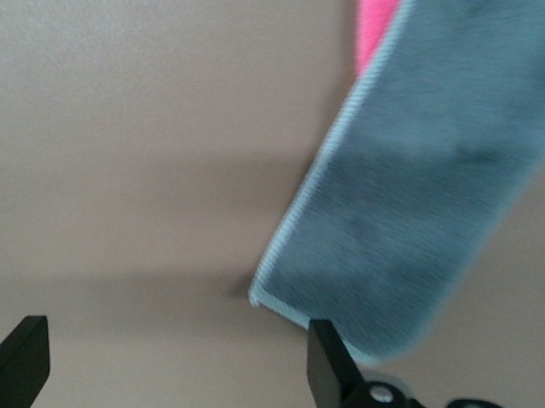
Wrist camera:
The vertical direction in the image that takes the gripper away from the towel at (x=459, y=103) is down.
In the image, the sideways direction away from the towel at (x=459, y=103) for the gripper is left.
